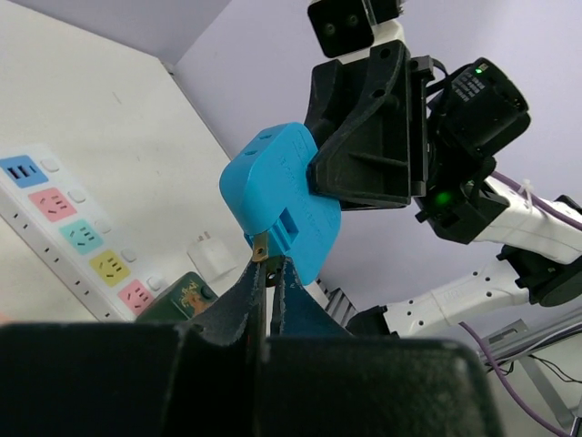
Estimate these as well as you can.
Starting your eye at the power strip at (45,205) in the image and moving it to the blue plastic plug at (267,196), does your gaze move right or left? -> right
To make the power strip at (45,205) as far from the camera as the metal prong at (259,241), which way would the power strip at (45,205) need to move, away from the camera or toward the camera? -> toward the camera
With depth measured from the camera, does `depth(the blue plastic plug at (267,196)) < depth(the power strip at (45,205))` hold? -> yes
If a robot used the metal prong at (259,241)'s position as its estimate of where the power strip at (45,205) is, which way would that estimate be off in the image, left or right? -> right
